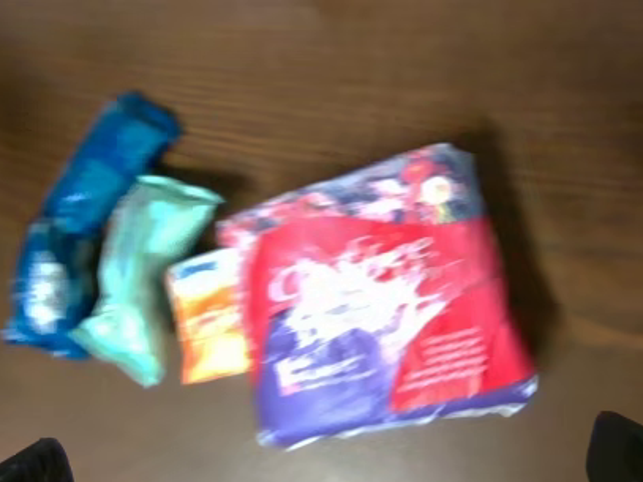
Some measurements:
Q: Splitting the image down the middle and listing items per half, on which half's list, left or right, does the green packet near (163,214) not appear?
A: right
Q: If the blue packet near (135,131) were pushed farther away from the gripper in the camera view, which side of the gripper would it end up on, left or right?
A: left
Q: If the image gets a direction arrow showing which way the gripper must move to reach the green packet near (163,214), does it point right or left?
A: left
